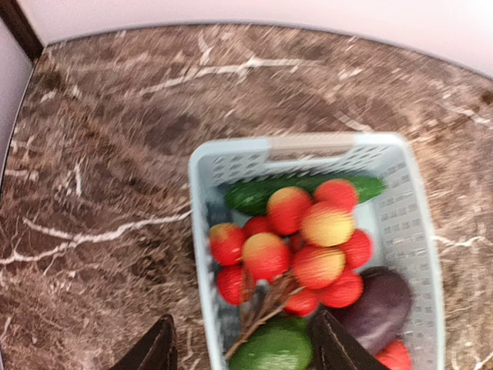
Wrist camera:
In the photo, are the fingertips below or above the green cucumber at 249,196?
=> Below
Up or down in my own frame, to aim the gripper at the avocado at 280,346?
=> down
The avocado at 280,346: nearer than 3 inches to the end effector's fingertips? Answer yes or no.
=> No
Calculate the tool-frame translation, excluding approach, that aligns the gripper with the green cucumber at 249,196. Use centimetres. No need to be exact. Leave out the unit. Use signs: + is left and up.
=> -1, -2
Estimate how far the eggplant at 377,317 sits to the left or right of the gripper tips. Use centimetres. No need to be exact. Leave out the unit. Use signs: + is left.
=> -12
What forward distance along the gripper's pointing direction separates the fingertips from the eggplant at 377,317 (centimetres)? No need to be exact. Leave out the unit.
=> 6
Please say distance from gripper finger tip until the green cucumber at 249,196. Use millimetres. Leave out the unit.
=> 157
